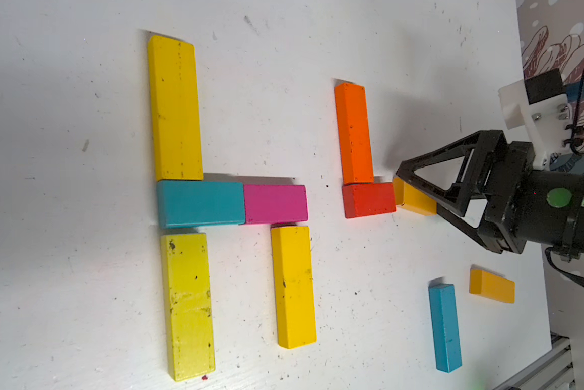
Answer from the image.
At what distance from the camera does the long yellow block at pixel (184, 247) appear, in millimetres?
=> 222 mm
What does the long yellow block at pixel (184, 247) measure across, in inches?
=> 1.1 in
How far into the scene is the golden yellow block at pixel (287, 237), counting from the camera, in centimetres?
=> 26.7 cm
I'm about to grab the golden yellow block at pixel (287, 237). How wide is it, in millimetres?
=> 31 mm
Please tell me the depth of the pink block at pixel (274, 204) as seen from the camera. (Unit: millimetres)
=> 263 mm
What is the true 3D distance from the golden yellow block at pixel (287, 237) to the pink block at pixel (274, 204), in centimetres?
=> 2.7 cm
